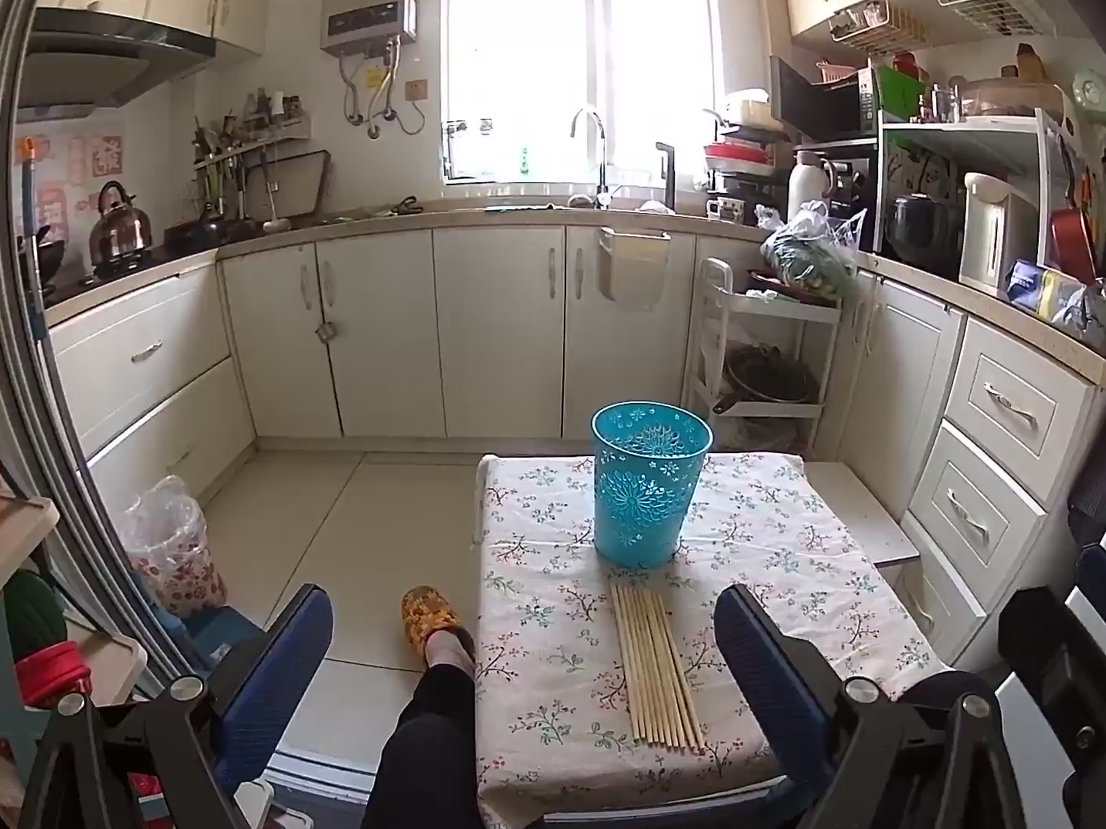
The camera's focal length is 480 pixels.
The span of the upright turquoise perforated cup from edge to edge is 0.113 metres.
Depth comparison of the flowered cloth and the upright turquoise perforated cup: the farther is the flowered cloth.
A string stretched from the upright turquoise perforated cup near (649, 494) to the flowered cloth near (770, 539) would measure 0.236 metres.
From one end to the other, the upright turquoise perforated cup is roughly 0.198 metres.
